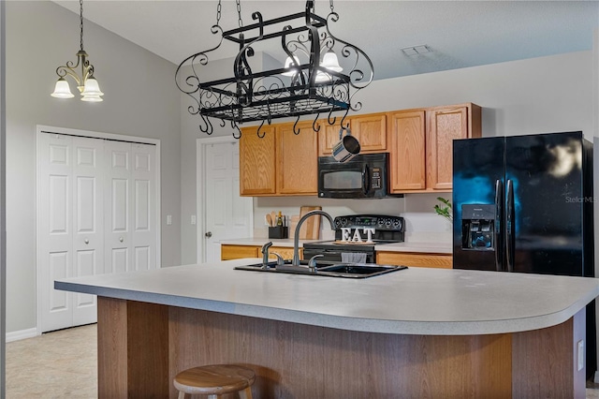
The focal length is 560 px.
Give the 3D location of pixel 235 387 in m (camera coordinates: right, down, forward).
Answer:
(-0.25, 0.74, 2.22)

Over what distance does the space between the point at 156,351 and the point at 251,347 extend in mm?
521

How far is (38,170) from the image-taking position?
17.4 feet

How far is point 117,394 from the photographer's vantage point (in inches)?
105

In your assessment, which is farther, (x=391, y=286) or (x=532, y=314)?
(x=391, y=286)

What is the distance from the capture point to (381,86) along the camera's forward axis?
5.38m

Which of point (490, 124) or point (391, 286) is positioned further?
point (490, 124)

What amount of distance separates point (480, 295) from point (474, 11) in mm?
3038

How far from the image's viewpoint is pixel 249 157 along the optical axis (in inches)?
226

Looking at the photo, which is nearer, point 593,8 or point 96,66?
point 593,8

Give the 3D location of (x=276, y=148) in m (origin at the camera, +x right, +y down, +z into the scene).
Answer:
(-0.23, -0.50, 5.57)

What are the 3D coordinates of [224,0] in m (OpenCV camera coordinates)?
(-0.66, -1.74, 4.93)

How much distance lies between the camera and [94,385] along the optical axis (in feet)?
12.5

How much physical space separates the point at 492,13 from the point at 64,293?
15.2 ft

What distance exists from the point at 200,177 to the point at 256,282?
13.6ft

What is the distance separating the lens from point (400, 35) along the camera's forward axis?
5.07 m

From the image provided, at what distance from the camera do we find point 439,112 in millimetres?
4684

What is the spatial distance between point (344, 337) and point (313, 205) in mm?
3426

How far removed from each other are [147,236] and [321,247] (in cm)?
241

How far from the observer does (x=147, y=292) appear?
7.73 feet

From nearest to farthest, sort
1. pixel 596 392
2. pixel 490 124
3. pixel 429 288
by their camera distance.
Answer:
pixel 429 288, pixel 596 392, pixel 490 124

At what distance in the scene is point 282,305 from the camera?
1999 millimetres

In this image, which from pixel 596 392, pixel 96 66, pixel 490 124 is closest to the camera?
pixel 596 392
